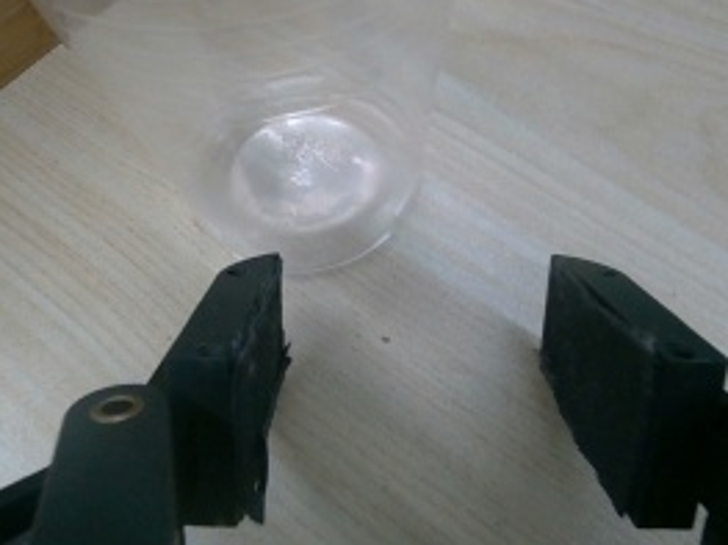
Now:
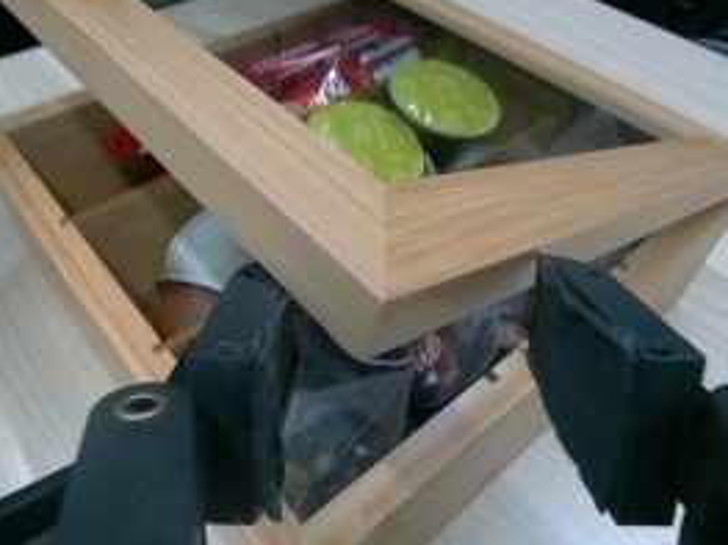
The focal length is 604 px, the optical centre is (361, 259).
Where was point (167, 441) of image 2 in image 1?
on the gripper
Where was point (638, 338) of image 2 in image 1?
on the gripper
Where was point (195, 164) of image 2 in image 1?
out of view
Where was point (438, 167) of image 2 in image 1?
out of view
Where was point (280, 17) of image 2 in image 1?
out of view
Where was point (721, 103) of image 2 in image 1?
out of view
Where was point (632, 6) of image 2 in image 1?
out of view
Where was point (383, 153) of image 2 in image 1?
out of view
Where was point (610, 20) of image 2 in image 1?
out of view
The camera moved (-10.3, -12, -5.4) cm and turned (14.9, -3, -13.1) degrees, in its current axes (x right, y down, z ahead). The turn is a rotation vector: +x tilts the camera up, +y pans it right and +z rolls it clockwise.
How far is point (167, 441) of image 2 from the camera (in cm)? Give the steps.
Match in image 1: it moves with the camera, so can't triangulate
Estimated depth ≈ 6.1 cm
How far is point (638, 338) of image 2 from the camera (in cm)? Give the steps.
Match in image 1: it moves with the camera, so can't triangulate
Estimated depth ≈ 7.2 cm
